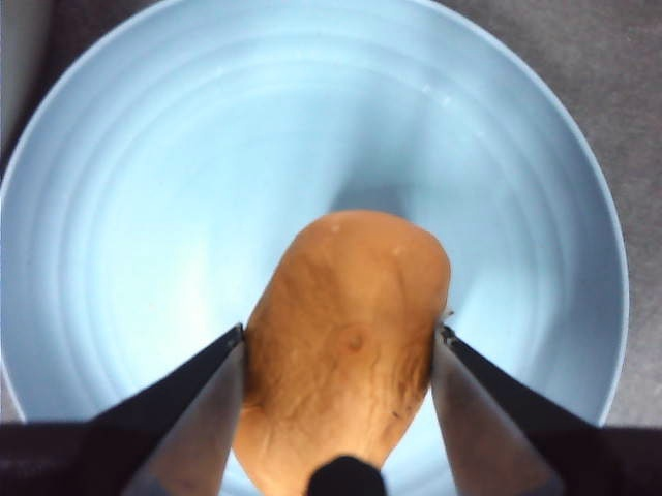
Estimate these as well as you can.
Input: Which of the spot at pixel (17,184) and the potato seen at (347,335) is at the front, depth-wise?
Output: the potato seen at (347,335)
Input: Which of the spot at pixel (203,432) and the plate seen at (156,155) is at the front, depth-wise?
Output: the spot at pixel (203,432)
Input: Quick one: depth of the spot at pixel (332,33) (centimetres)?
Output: 14.4 cm
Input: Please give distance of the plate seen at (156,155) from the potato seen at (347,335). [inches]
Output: 3.9 in
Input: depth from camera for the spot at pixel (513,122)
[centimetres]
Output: 14.4 cm
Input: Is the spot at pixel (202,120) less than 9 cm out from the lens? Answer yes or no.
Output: no
